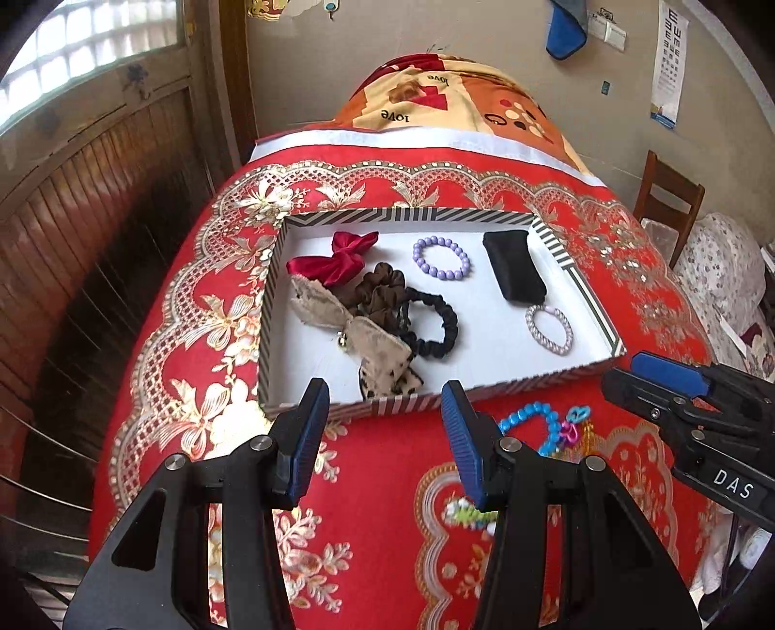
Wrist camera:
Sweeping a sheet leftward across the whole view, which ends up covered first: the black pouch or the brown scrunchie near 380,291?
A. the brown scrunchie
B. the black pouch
B
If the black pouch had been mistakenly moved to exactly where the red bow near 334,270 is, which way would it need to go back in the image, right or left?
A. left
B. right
B
